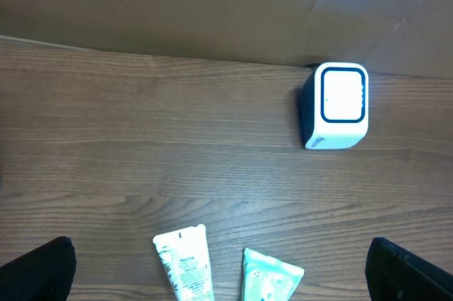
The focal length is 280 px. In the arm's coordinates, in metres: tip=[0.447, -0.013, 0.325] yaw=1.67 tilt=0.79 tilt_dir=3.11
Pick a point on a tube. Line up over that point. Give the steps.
Tube: at (181, 244)
Where the gripper would land: (186, 249)
Offset right in the image: about -0.005 m
Offset up in the image: about 0.007 m
Image right, in the arm's axes = (cos(yaw), sin(yaw)) = (cos(1.67), sin(1.67)) = (-0.099, 0.995)
Image up, in the arm's axes = (-sin(yaw), cos(yaw)) = (-0.995, -0.099)
Move = offset right * image right + offset up * image up = -0.005 * (-0.099, 0.995) + 0.007 * (-0.995, -0.099) = (-0.006, -0.006) m
Target = tip + move = (0.447, -0.013) + (-0.006, -0.006) = (0.441, -0.019) m
Length of the move = sqrt((-0.006)^2 + (-0.006)^2) = 0.008 m
Lined up before moving (within 0.02 m)? 0.008 < 0.02, so yes
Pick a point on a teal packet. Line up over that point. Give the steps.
Teal packet: at (272, 277)
Where the gripper would land: (186, 249)
Offset right in the image: about 0.122 m
Offset up in the image: about -0.036 m
Image right, in the arm's axes = (cos(yaw), sin(yaw)) = (cos(1.67), sin(1.67)) = (-0.099, 0.995)
Image up, in the arm's axes = (-sin(yaw), cos(yaw)) = (-0.995, -0.099)
Move = offset right * image right + offset up * image up = 0.122 * (-0.099, 0.995) + (-0.036) * (-0.995, -0.099) = (0.024, 0.125) m
Target = tip + move = (0.447, -0.013) + (0.024, 0.125) = (0.471, 0.112) m
Length of the move = sqrt(0.024^2 + 0.125^2) = 0.127 m
Lined up before moving (within 0.02 m)? 0.127 >= 0.02, so no
